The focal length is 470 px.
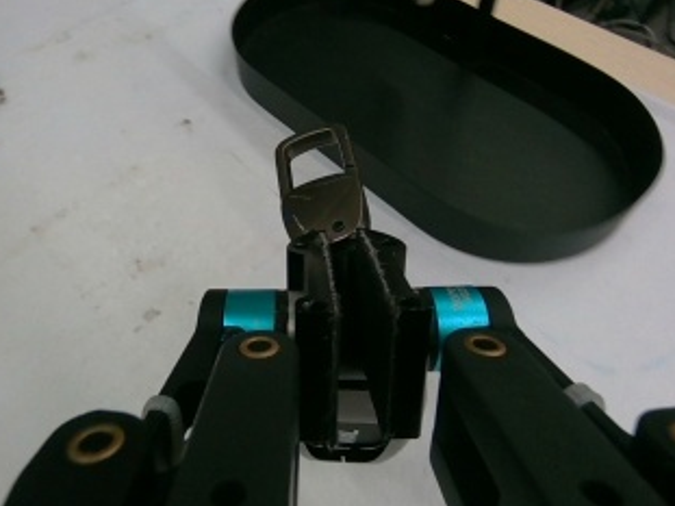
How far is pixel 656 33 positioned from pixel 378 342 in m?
1.72

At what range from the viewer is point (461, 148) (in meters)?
0.30

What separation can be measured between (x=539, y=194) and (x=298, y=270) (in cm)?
21.9

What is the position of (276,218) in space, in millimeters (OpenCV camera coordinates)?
(-36, -20, 272)

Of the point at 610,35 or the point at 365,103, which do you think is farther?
the point at 610,35

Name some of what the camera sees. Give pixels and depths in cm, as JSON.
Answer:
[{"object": "small brown metal clasp", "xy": [322, 190], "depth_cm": 13.8}]

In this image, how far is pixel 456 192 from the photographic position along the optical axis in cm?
28.5

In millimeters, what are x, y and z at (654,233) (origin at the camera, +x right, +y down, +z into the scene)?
(173, -11, 276)

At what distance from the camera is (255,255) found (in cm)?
25.7

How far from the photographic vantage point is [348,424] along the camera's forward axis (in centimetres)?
9.4

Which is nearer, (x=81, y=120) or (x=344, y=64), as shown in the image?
(x=81, y=120)

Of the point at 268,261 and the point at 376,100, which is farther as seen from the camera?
the point at 376,100

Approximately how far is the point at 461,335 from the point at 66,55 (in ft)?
1.33

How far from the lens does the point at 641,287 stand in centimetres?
25.7

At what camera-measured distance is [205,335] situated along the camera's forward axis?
83 millimetres

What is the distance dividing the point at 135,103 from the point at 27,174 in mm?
89

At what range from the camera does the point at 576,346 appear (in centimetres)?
23.7

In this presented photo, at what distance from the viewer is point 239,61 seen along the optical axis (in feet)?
1.02
